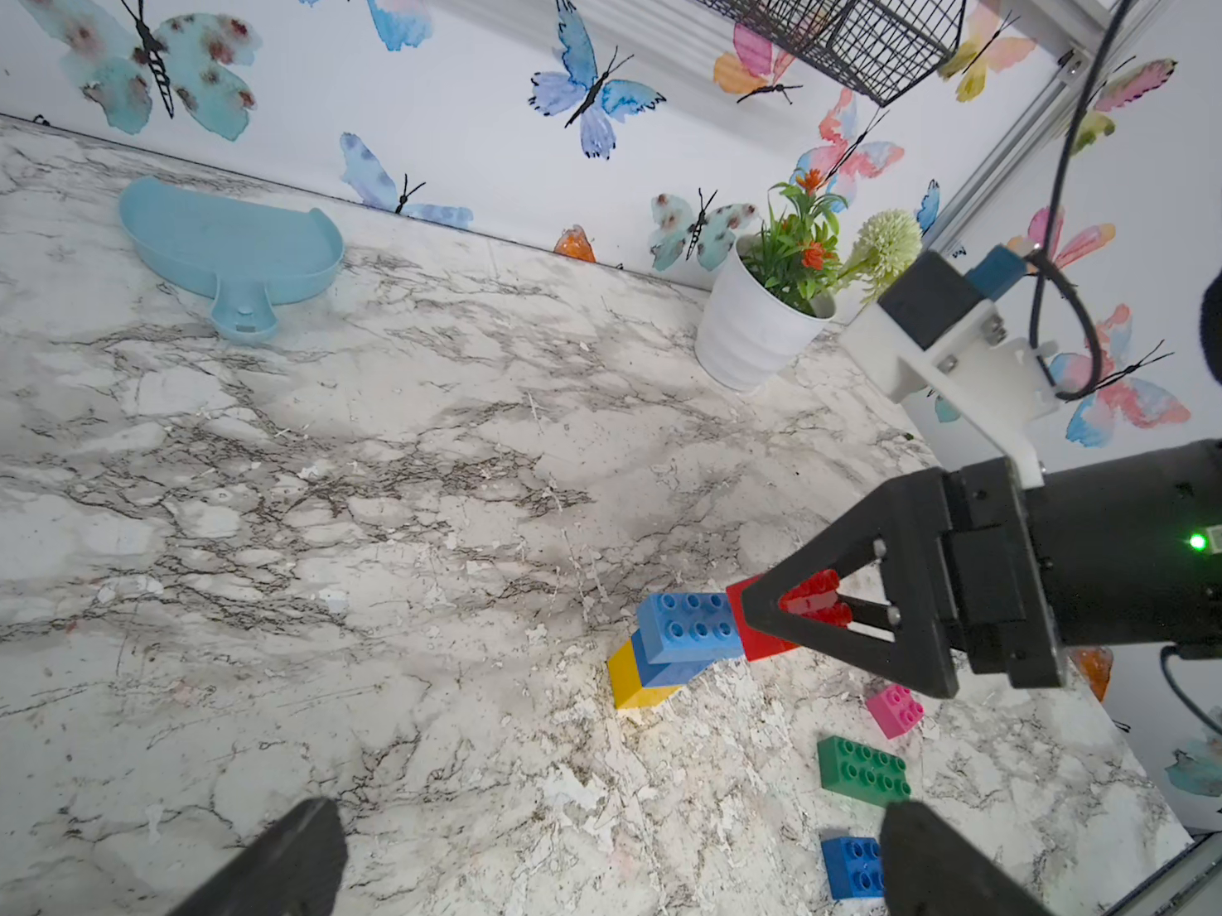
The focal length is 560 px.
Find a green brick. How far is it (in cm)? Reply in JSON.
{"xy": [861, 771], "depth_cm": 39.3}
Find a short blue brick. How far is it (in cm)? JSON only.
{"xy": [850, 854], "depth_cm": 35.4}
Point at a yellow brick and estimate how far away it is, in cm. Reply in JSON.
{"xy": [635, 695], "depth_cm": 34.9}
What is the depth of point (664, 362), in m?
0.612
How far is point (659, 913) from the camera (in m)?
0.311
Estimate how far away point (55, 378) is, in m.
0.338
